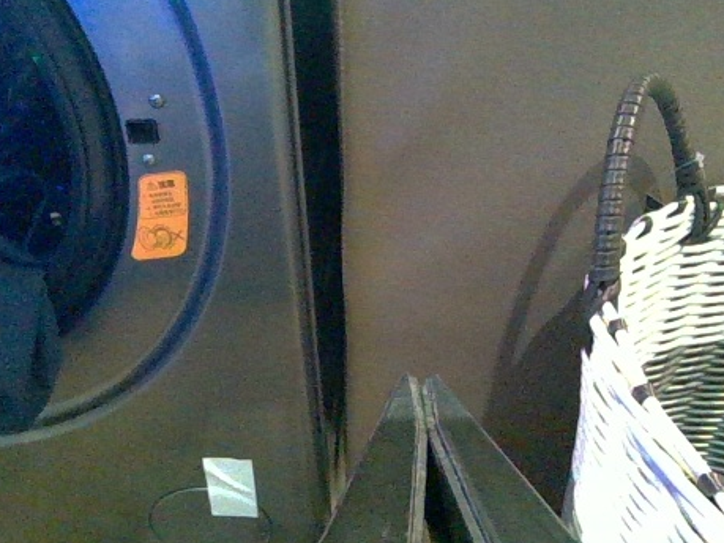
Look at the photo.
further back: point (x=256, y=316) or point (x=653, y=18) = point (x=256, y=316)
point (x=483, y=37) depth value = 13.5 inches
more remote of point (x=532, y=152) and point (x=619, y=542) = point (x=532, y=152)
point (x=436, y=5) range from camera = 13.3 inches
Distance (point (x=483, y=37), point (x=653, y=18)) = 3.6 inches
